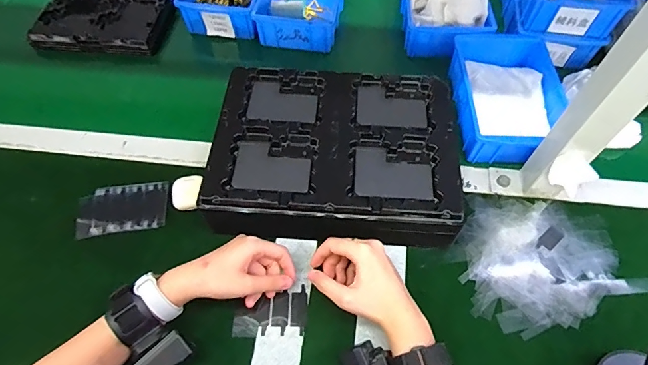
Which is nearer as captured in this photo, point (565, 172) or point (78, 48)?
point (565, 172)

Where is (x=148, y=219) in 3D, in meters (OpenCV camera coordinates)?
(-0.225, 0.047, 0.513)

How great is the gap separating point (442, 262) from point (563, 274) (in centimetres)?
14.2

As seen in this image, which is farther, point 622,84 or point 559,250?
point 559,250

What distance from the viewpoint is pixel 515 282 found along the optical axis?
473 millimetres

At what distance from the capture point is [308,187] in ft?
1.524

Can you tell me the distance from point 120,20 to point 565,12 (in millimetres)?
724

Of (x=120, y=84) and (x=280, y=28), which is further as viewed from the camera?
(x=120, y=84)

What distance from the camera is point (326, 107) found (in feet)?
1.698

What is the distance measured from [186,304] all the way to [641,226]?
22.20 inches

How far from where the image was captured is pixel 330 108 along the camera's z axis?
1.692ft

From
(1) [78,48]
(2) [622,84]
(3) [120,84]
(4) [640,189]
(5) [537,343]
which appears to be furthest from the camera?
(3) [120,84]

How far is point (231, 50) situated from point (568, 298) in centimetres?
63.3

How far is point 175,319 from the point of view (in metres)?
0.433

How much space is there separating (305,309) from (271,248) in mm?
80

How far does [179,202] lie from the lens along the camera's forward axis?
51.9cm

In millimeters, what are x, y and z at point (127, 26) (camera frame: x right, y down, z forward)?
(-347, -274, 708)

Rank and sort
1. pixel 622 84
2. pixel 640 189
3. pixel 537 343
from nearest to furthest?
pixel 622 84, pixel 537 343, pixel 640 189

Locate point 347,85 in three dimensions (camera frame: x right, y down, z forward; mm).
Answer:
(31, -128, 533)

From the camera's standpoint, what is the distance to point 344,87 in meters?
0.532

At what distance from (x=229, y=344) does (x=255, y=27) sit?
0.492 meters

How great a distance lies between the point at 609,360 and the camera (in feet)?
1.330

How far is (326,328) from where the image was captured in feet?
1.473
